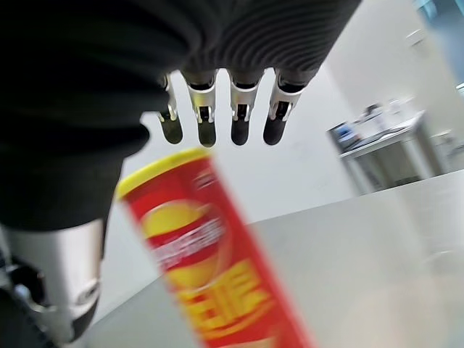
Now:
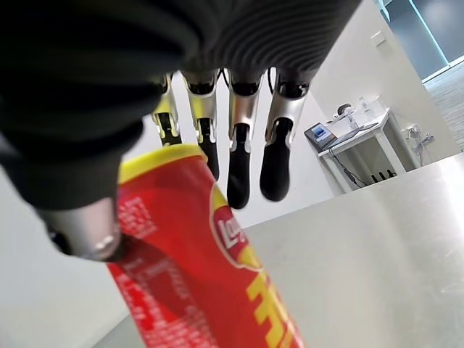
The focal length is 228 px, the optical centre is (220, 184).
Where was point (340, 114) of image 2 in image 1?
[368, 115]
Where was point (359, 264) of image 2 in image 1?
[356, 261]
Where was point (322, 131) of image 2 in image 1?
[347, 131]
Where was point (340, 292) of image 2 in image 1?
[334, 283]
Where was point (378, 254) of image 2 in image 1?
[375, 253]
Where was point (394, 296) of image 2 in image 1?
[379, 290]
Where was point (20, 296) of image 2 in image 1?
hidden
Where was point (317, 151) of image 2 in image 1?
[340, 152]
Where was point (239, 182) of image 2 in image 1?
moved
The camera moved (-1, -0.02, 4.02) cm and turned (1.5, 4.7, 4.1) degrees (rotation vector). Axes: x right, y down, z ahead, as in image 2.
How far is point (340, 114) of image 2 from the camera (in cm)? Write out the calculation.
Match in image 1: (368, 115)
Lens distortion: small
With the camera's turn undone = (368, 115) rotated by (-1.5, -4.7, -4.1) degrees = (337, 115)
Disparity in x = 337 - 340 = -3 px, too small to triangulate
Depth ≈ 182.3 cm
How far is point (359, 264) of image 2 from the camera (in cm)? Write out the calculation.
Match in image 1: (356, 261)
Lens distortion: small
With the camera's turn undone = (356, 261) rotated by (-1.5, -4.7, -4.1) degrees = (338, 255)
Disparity in x = 338 - 359 = -21 px
Pixels from centre = 338 - 220 = 118 px
Depth = (focal length * move right - pixels from centre * move ahead) / disparity = (228 * (-1) - 118 * 4.02) / (-21) = (-228 - 474.36) / (-21) = -702.36 / (-21) = 33.4 cm
